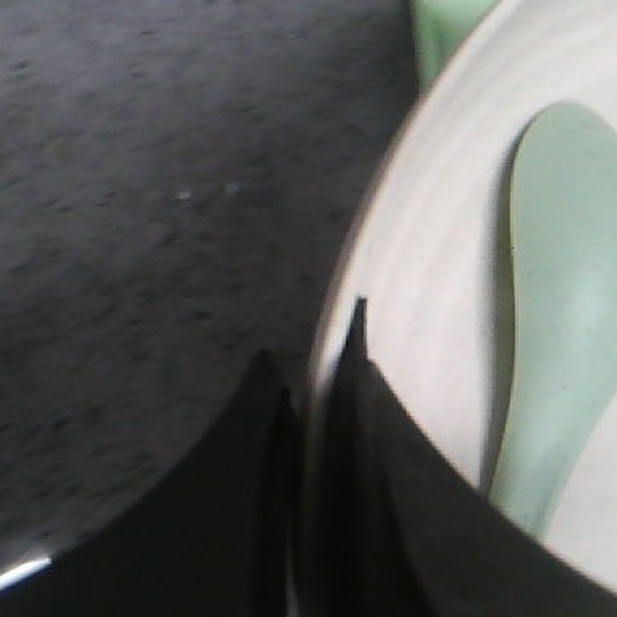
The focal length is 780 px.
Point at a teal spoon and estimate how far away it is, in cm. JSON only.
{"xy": [584, 231], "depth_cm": 17.6}
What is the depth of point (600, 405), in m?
0.182
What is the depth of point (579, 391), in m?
0.179
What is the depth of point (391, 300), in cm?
14.8
